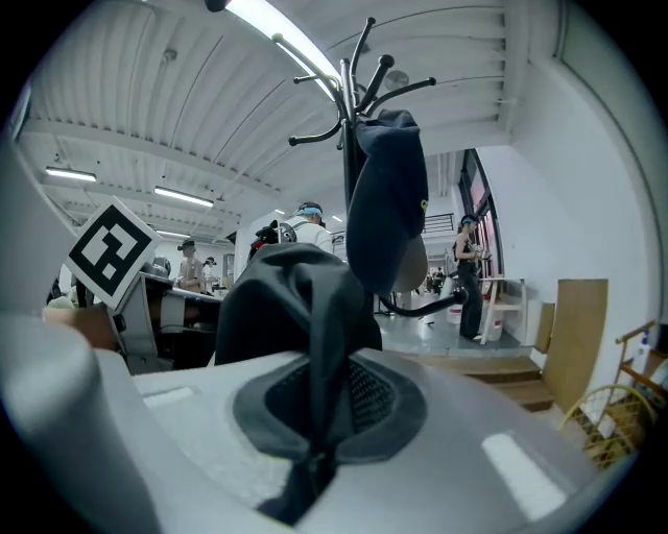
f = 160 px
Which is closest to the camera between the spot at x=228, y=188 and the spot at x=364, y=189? The spot at x=364, y=189 is in front.
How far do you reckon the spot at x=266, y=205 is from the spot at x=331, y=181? I get 1.67 metres.
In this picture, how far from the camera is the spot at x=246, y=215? I'd say 3.74 metres.
